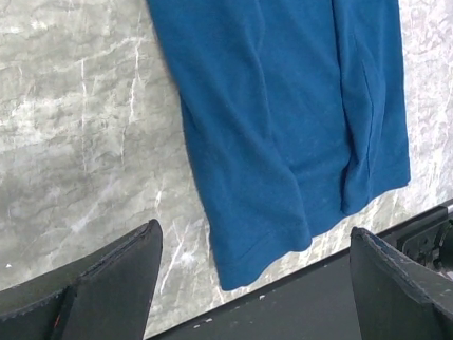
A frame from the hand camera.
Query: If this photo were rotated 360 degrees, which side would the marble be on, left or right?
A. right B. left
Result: B
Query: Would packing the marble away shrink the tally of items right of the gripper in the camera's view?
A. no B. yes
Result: A
